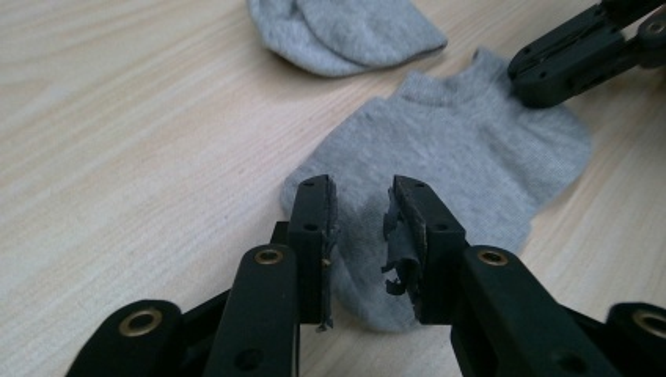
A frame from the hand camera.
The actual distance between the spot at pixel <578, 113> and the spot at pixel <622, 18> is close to 45 mm.
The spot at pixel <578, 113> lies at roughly 171 mm from the camera.
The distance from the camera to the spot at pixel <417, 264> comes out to 75 mm.
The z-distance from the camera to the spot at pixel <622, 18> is 141 mm.
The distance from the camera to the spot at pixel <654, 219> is 146 mm.
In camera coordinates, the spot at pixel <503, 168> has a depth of 144 mm.
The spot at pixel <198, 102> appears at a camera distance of 146 mm.
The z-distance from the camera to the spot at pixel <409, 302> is 98 mm.
